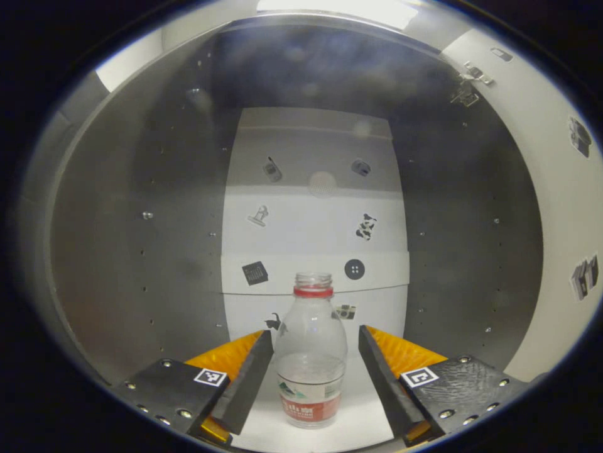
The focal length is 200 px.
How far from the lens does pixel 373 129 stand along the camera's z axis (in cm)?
41.2

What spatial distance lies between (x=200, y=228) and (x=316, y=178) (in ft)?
0.77

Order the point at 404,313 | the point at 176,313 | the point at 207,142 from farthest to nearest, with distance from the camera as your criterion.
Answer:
1. the point at 404,313
2. the point at 207,142
3. the point at 176,313

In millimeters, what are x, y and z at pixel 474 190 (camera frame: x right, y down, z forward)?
(230, -57, 191)

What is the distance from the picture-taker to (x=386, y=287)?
344 mm

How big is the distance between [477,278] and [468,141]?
217 mm

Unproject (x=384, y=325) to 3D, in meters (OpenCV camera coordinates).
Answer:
(0.162, 0.225, 0.332)

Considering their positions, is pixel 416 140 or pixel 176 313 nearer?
pixel 176 313

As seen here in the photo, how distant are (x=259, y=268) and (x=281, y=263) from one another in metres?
0.04

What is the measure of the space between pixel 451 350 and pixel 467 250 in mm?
186

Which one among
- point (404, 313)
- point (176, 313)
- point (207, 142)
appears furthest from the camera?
point (404, 313)

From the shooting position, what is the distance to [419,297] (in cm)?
30.7

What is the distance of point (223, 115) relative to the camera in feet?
0.92

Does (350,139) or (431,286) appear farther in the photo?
(350,139)

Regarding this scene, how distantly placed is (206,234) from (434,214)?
0.36 m

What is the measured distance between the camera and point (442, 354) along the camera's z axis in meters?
0.20

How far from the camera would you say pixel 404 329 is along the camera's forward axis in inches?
13.09

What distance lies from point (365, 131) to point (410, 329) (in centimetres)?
50.8

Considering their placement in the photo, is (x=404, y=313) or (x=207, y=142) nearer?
(x=207, y=142)

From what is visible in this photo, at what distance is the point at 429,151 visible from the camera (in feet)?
0.91

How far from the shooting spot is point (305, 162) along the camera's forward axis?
14.92 inches

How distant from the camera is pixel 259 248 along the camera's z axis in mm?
339

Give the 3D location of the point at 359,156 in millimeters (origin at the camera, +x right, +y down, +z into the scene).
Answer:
(122, -171, 393)
